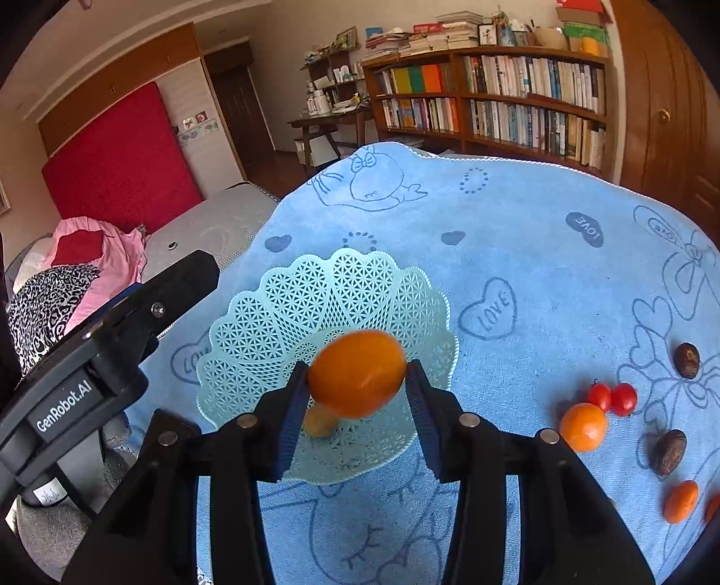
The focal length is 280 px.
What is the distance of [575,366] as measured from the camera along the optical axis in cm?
18.4

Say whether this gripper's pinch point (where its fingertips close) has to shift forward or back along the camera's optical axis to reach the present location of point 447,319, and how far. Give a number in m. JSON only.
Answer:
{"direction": "forward", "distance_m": 0.069}

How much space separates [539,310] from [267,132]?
589.8 centimetres

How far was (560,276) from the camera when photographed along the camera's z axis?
0.826ft

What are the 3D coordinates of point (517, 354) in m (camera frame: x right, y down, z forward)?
(0.142, 0.052, 0.213)

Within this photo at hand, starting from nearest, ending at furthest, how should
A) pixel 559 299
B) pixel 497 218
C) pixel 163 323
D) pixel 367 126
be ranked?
pixel 163 323 < pixel 559 299 < pixel 497 218 < pixel 367 126

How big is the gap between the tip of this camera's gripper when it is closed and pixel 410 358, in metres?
0.11

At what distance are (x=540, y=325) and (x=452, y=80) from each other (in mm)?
1591

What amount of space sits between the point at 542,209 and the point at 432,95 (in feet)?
4.77

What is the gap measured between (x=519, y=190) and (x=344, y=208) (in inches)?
11.35

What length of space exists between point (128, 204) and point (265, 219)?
223.1 cm

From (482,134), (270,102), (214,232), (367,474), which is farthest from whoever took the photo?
(270,102)

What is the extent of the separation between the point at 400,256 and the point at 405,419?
20.5 cm

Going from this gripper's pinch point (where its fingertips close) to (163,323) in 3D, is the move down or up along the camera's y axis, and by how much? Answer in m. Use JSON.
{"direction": "up", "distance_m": 0.027}

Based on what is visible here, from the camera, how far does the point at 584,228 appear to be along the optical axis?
0.954 ft

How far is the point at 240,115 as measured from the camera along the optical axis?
13.651 feet

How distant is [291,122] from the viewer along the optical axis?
8.354ft

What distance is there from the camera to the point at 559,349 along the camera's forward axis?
0.659 ft

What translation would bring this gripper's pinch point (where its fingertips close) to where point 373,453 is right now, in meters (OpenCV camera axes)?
(0.009, 0.066, 0.032)

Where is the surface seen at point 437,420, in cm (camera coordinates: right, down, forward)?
(2.5, 3.8, 7.7)

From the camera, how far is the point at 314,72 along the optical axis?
213.4cm

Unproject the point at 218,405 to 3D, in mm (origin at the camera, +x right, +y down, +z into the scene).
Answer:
(-114, 90, 195)

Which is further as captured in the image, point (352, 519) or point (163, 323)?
point (352, 519)

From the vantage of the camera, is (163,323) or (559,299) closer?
(163,323)

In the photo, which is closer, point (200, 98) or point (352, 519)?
point (352, 519)

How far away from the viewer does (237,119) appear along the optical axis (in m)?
4.17

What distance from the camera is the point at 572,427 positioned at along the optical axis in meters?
0.13
